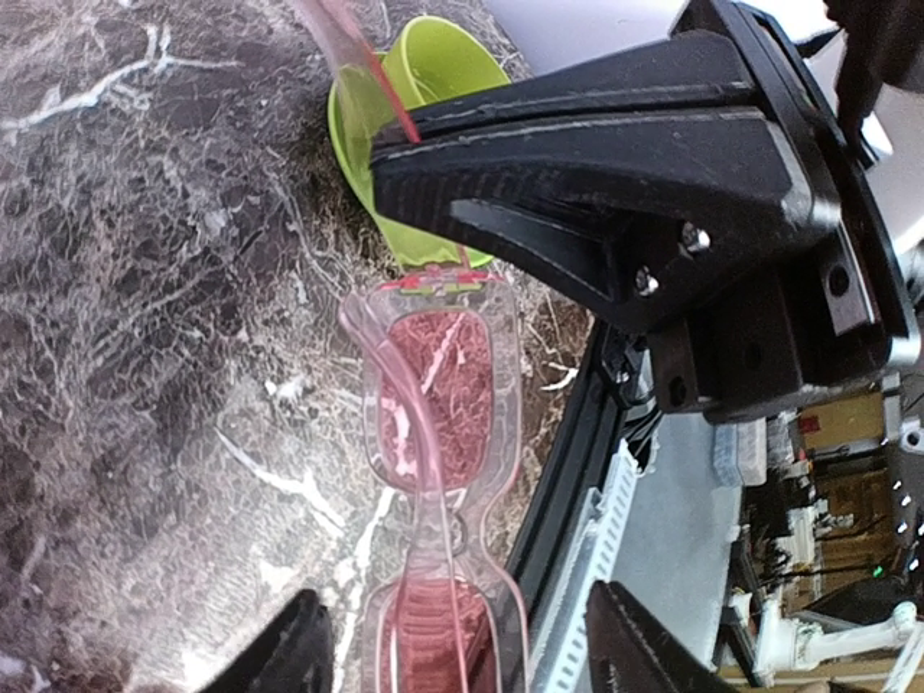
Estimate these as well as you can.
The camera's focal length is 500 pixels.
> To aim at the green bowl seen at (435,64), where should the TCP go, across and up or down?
1.3 cm to the left; 14.0 cm up
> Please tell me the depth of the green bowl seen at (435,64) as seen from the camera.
28.7 cm
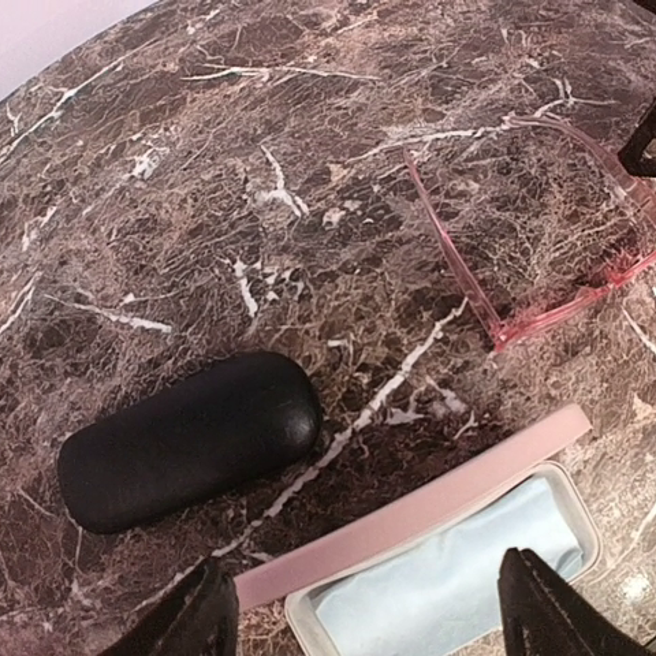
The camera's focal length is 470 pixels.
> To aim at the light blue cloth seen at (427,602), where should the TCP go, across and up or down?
3.2 cm to the right; 12.8 cm down
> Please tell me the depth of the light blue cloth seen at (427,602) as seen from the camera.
21.3 cm
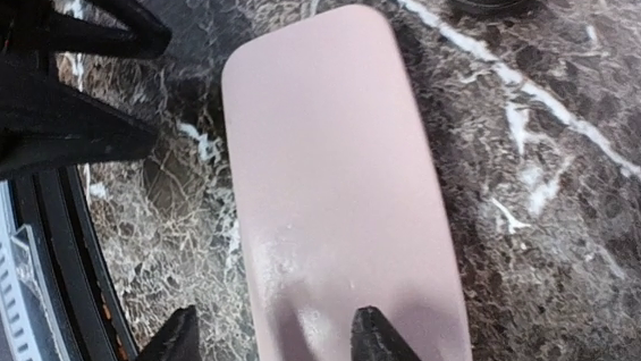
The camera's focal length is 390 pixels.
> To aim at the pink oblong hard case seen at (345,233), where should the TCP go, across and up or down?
2.1 cm to the right; 0.9 cm up
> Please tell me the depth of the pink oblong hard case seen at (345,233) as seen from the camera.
11.5 cm
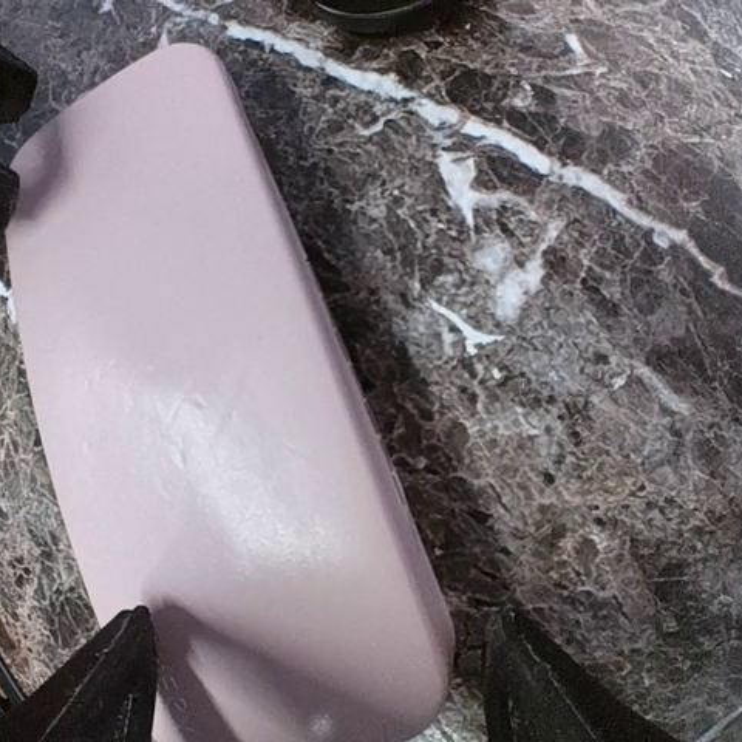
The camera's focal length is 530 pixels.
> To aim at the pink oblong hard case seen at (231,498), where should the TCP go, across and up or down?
1.6 cm to the left; 2.7 cm up
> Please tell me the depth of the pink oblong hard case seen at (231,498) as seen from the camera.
9.2 cm
